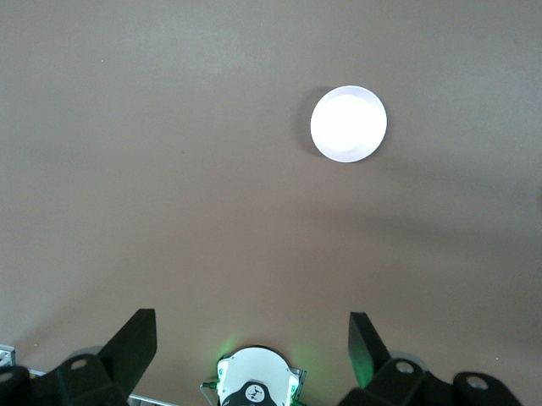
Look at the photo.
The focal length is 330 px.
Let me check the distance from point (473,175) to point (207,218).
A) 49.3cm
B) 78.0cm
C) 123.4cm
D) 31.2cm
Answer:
A
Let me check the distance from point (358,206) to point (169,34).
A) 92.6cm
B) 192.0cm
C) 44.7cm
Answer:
C
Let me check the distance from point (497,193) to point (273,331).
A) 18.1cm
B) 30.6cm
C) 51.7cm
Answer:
C
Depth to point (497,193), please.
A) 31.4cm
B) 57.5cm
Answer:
B
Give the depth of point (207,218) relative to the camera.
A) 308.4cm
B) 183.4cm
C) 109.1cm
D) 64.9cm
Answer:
D
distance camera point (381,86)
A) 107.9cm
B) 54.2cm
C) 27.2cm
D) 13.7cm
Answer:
B
